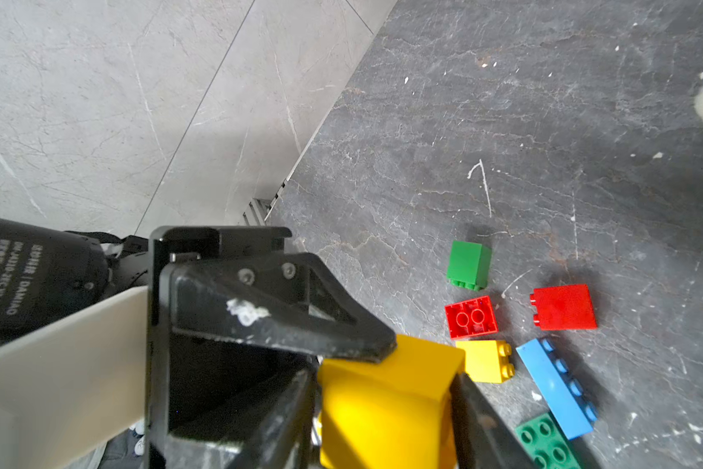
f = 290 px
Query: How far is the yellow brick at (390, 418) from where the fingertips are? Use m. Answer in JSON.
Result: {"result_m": 0.014}
